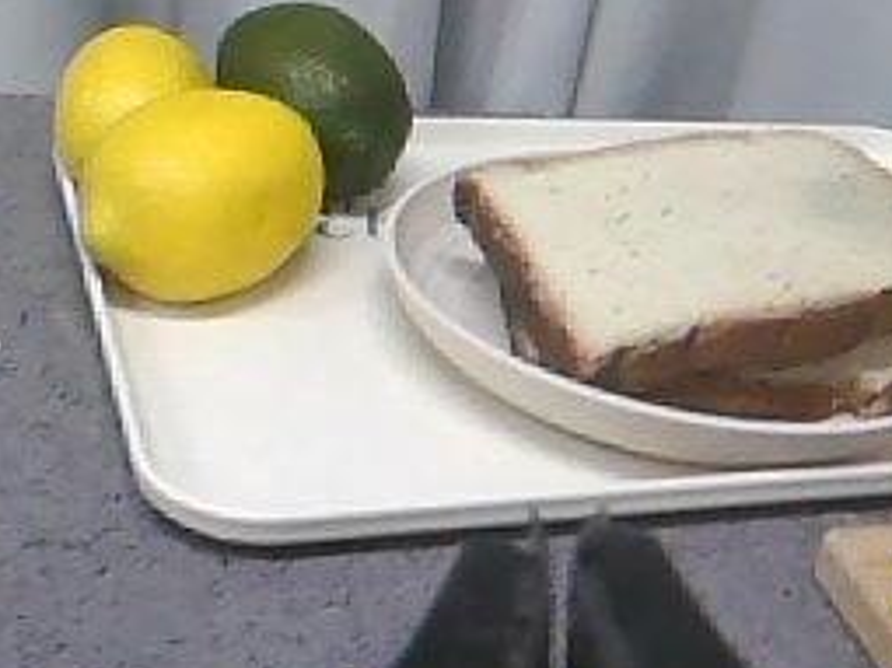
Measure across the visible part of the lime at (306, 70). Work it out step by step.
True size ~ 7.6 cm
Endpoints: (252, 11), (394, 166)
Size in pixels = sqrt((394 - 252)**2 + (166 - 11)**2) = 210 px
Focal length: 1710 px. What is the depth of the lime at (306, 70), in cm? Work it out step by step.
Distance = focal length * true size / size in pixels = 1710 * 7.6 / 210 = 61.9 cm
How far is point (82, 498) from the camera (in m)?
0.433
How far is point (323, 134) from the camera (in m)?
0.584
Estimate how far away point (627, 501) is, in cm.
45.9
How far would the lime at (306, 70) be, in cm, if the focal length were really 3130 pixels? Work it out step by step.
Distance = focal length * true size / size in pixels = 3130 * 7.6 / 210 = 113.3 cm
